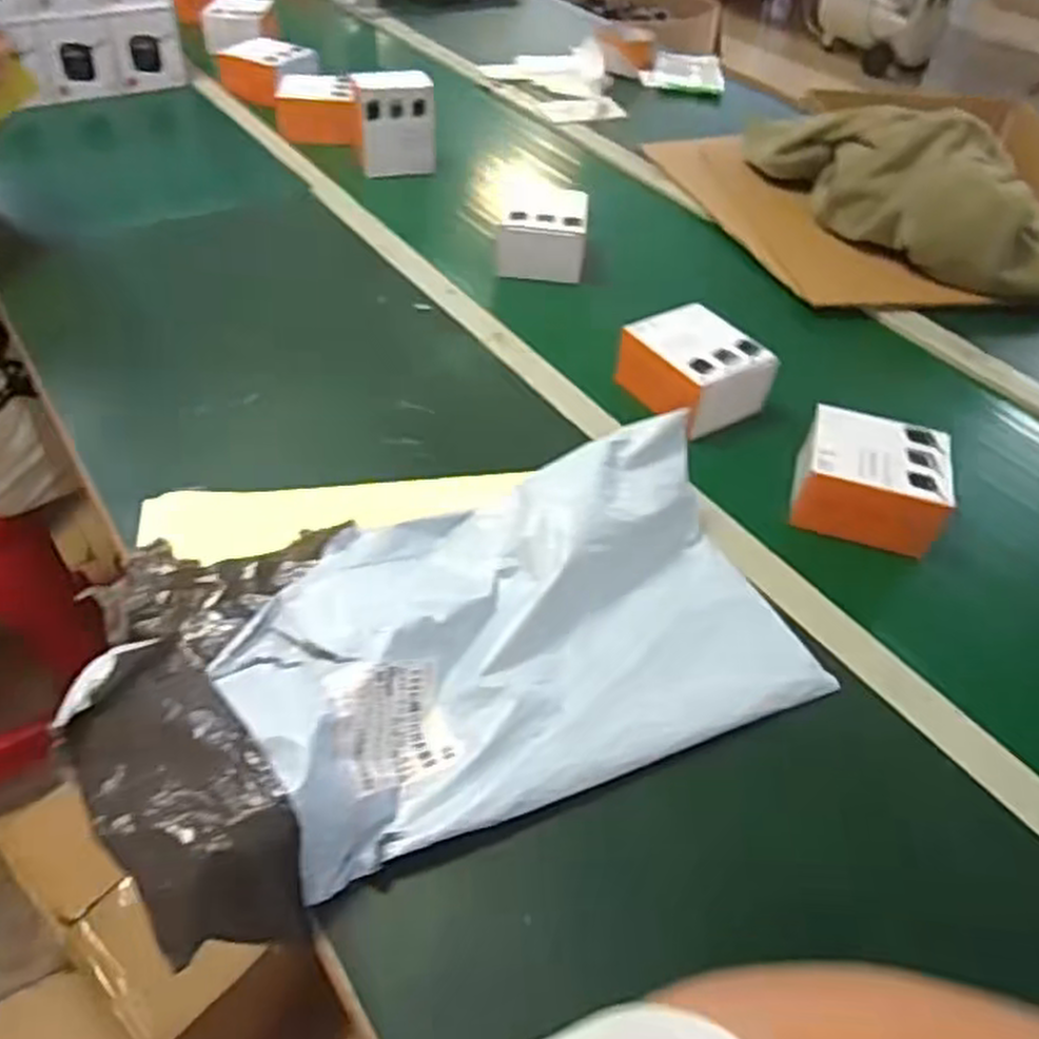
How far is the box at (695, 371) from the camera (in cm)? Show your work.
Edge pixels: (624, 327), (761, 412)
Real span: about 15.6 cm
Span in pixels = sqrt((761 - 624)^2 + (412 - 327)^2) = 161 px
Focal length: about 830 px
Distance = focal length * real span / span in pixels = 830 * 15.6 / 161 = 80.4 cm
